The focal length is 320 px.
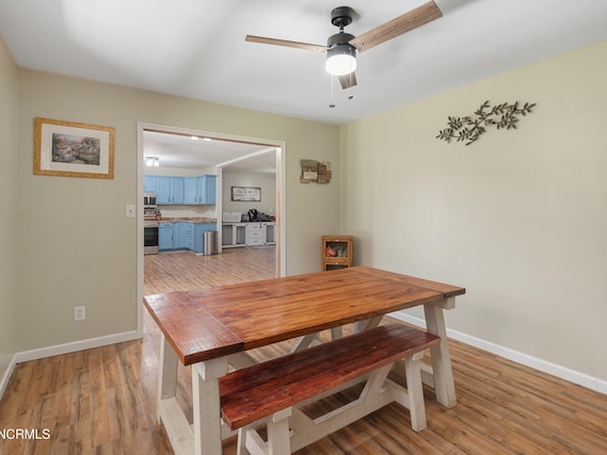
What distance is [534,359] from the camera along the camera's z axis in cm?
241

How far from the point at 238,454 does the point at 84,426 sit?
0.92 m

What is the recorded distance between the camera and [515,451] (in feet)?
5.15

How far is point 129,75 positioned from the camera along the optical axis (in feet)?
8.10

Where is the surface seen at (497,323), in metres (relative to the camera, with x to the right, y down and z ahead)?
(1.59, 0.79, 2.63)

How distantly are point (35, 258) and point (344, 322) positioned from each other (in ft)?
8.19

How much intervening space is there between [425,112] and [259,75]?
1.66 meters

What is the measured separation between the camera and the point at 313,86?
278cm

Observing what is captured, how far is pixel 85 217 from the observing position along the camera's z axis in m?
2.59

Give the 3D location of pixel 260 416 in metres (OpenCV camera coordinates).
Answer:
(-0.16, 0.70, 1.16)

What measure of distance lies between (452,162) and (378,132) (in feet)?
3.19

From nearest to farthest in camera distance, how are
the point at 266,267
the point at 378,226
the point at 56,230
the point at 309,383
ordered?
the point at 309,383 < the point at 56,230 < the point at 378,226 < the point at 266,267

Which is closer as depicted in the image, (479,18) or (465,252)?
(479,18)

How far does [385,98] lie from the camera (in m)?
3.10

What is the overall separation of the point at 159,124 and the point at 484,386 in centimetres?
332

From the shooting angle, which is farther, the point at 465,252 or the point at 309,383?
the point at 465,252

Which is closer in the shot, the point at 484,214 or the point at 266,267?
the point at 484,214

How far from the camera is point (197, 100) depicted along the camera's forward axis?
3.06m

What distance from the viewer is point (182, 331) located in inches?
48.3

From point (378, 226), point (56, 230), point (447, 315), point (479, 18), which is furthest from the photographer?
point (378, 226)

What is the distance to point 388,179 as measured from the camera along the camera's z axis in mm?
3506

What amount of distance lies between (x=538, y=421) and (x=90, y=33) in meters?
3.48

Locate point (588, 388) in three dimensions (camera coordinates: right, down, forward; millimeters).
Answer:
(1885, 1068, 2144)
